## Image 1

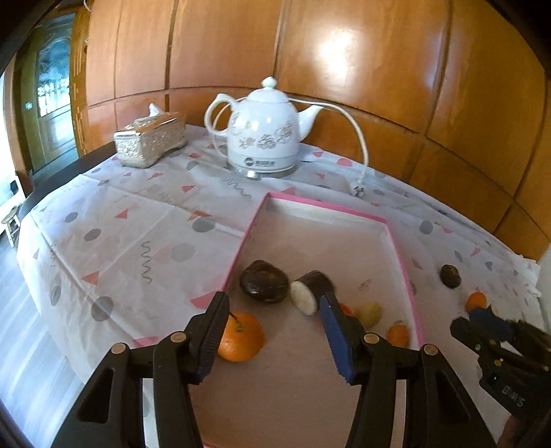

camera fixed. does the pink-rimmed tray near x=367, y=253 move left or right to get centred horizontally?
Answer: Left
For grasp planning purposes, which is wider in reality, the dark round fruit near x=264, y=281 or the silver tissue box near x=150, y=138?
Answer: The silver tissue box
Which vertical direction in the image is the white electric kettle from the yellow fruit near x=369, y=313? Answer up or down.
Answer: Up
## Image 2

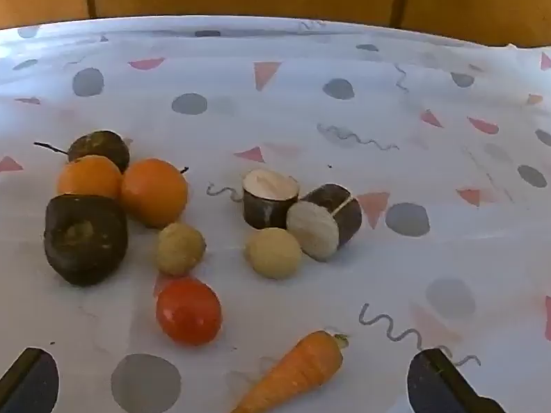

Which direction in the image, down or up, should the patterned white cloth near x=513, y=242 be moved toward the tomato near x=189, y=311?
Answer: Down
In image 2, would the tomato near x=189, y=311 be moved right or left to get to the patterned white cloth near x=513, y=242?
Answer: Right
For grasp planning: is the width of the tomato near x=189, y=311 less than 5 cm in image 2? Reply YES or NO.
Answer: YES
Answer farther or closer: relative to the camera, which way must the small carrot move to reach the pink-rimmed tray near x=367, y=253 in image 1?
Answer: Farther
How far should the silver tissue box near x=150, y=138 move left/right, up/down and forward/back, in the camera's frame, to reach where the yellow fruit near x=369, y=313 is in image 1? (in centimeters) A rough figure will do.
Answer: Right by 37 cm, down by 30 cm, back by 20 cm
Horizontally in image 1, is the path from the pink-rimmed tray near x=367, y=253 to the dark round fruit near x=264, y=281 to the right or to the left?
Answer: Left
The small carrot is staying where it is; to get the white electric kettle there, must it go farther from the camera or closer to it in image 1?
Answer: Closer
